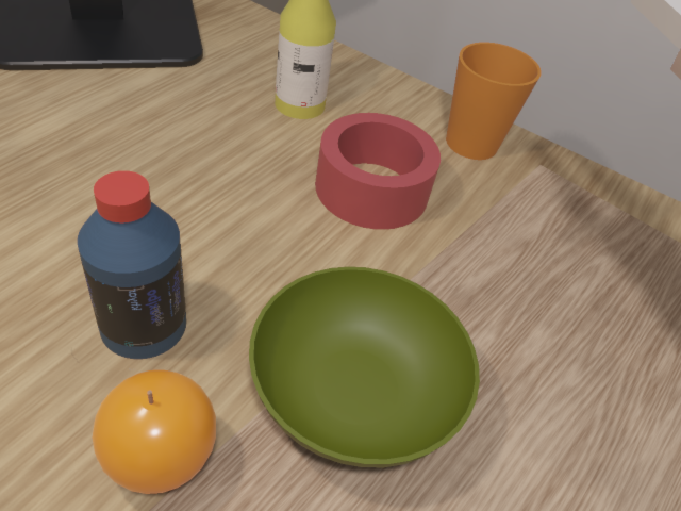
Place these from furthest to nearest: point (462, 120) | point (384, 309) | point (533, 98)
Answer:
point (533, 98) → point (462, 120) → point (384, 309)

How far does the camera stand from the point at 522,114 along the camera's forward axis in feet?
2.793

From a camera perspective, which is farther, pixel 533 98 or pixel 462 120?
pixel 533 98

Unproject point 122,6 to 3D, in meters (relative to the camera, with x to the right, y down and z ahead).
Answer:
(-0.257, -0.294, 0.726)

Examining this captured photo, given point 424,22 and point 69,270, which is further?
point 424,22

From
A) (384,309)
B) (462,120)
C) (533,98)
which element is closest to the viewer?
(384,309)

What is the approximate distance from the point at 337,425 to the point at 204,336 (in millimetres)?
115

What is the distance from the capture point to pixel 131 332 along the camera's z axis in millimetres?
396

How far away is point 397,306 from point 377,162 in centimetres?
19.5

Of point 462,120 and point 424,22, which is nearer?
point 462,120

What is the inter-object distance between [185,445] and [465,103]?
0.408 meters

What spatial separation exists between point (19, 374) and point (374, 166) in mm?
352

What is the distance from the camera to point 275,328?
418 millimetres

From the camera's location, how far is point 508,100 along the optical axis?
1.856 ft

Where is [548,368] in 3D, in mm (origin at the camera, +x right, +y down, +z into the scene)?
(154, 84, 458)

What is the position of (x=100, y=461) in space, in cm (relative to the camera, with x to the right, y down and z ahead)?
(-12.9, 11.1, 33.0)

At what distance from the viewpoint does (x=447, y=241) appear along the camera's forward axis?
21.21 inches

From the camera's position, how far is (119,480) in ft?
1.076

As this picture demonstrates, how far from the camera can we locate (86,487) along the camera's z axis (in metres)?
0.356

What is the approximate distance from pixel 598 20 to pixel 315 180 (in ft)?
1.382

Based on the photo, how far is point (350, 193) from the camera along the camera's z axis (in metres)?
0.515

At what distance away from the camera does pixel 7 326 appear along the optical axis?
1.384 ft

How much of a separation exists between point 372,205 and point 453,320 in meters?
0.137
